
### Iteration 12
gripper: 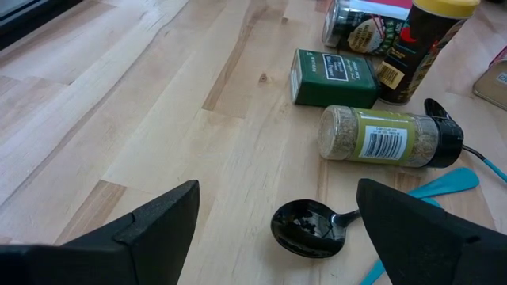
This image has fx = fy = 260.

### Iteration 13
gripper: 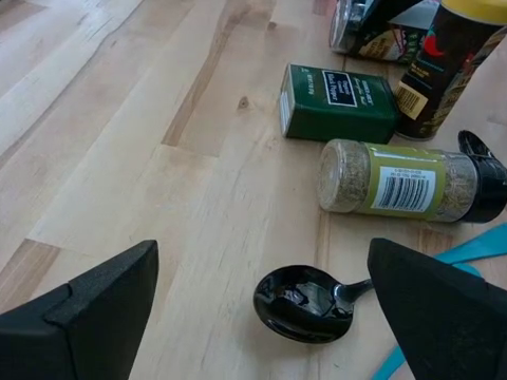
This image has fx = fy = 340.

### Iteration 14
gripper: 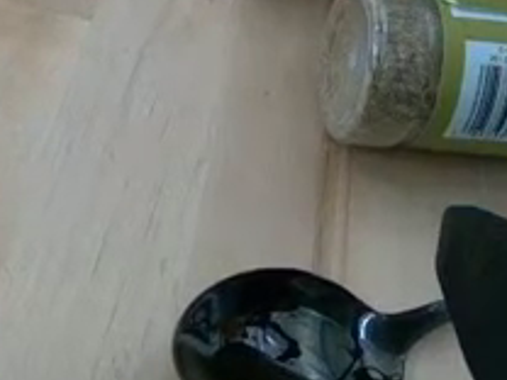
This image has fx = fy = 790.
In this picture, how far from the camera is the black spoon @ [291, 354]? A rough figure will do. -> 17 cm
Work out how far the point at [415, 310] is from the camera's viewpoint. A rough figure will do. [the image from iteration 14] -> 20 cm
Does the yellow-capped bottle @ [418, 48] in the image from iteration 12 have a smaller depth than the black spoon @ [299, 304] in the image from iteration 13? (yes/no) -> No
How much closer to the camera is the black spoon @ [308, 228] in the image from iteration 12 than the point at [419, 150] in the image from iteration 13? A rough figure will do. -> 5 cm
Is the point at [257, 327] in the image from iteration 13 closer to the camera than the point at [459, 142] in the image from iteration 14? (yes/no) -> Yes
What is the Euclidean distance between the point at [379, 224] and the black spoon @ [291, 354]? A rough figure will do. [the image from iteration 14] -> 6 cm
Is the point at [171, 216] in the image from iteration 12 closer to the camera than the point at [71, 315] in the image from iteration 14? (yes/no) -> Yes
